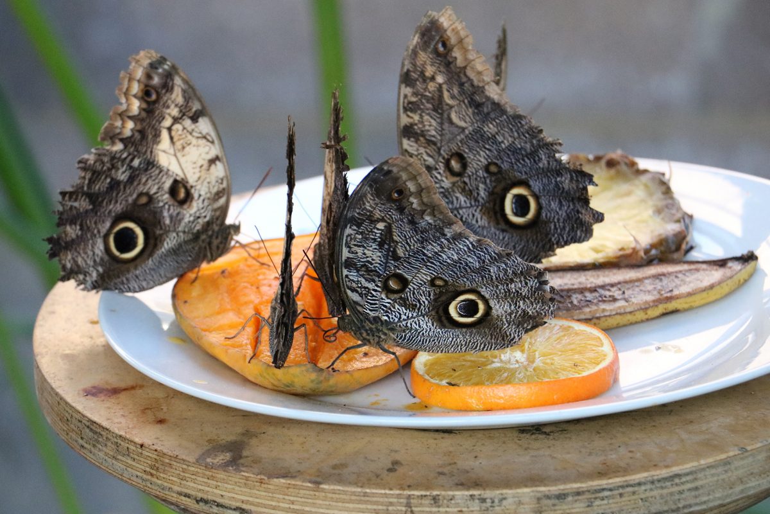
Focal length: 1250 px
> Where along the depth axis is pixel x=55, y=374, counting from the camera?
46.2 centimeters.
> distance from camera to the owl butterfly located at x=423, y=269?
44.0 centimeters.
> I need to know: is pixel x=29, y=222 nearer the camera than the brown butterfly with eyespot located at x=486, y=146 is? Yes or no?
No.
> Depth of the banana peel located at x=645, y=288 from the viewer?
49.2 centimeters.
